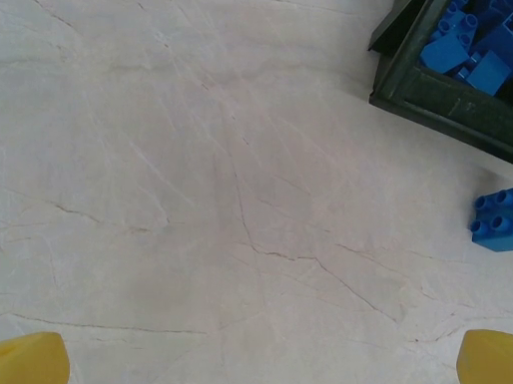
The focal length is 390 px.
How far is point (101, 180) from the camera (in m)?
0.20
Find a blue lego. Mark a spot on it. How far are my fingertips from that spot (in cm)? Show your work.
Where the fingertips would meet: pixel (262, 352), depth: about 9.3 cm
Blue lego: pixel (507, 223), depth: about 22.1 cm
Forward = object depth - fingertip depth = 22.1 - 9.3 = 12.8 cm
Right of the fingertips: about 14.1 cm
Down from the fingertips: about -2.4 cm
Distance = sqrt(forward^2 + right^2 + down^2) = sqrt(12.8^2 + 14.1^2 + (-2.4)^2) = 19.2 cm
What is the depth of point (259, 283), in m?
0.21
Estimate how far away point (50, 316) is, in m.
0.18
